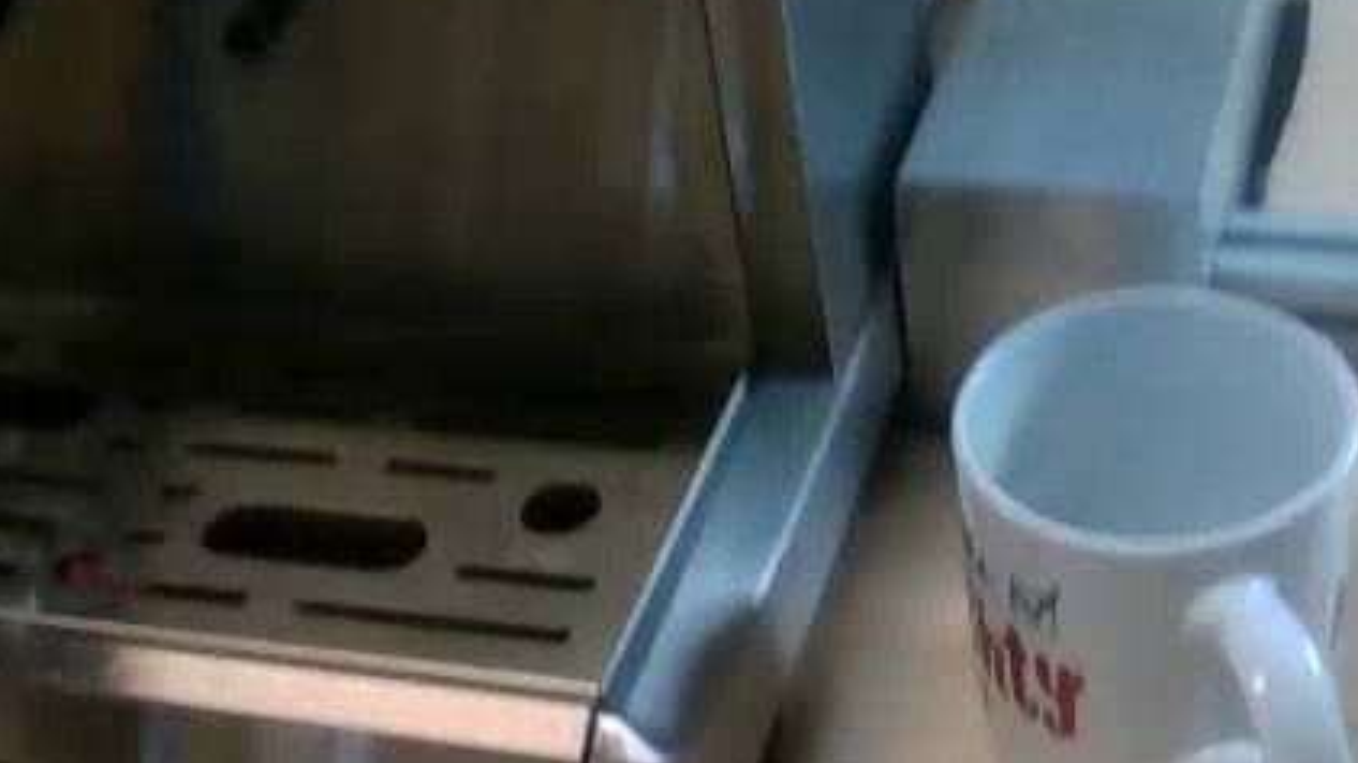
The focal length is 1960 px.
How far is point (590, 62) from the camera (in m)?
0.440
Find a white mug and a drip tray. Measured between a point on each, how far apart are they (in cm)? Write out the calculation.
White mug: pixel (1144, 571), depth ≈ 37.2 cm
Drip tray: pixel (210, 523), depth ≈ 46.8 cm
Difference across the image ≈ 20.4 cm
Depth difference = 46.8 - 37.2 = 9.6 cm
Total distance = sqrt(difference across the image^2 + depth difference^2) = sqrt(20.4^2 + 9.6^2) = 22.5 cm
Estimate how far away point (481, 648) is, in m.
0.424
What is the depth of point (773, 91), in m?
0.436
